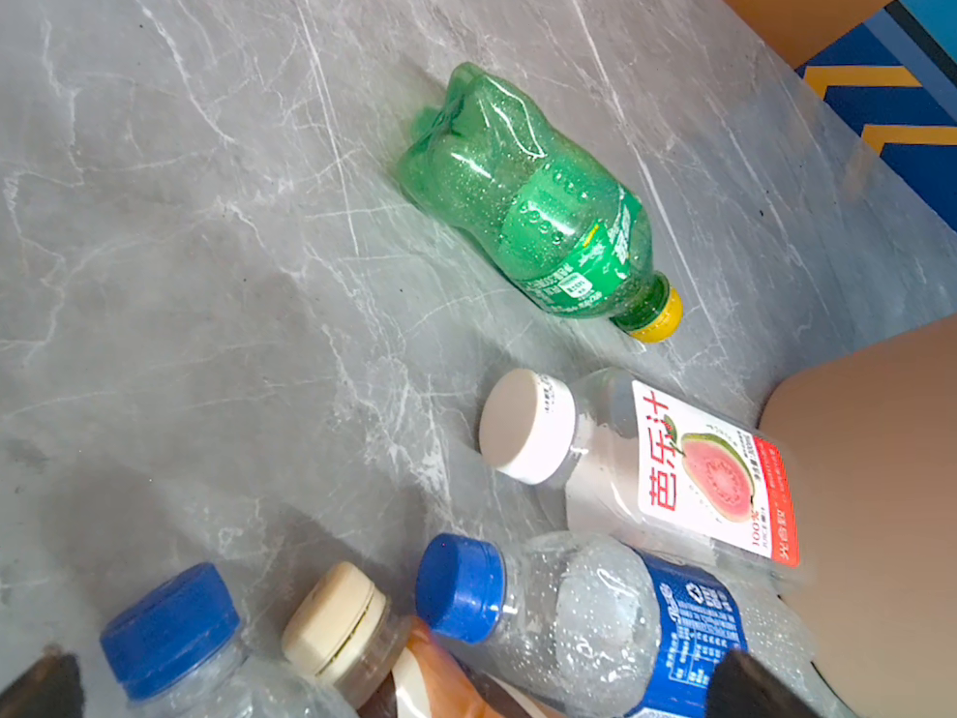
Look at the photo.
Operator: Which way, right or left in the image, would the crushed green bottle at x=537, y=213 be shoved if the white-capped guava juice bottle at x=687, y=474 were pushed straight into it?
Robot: left
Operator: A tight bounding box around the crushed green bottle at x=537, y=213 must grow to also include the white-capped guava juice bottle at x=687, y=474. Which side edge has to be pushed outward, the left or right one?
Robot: right
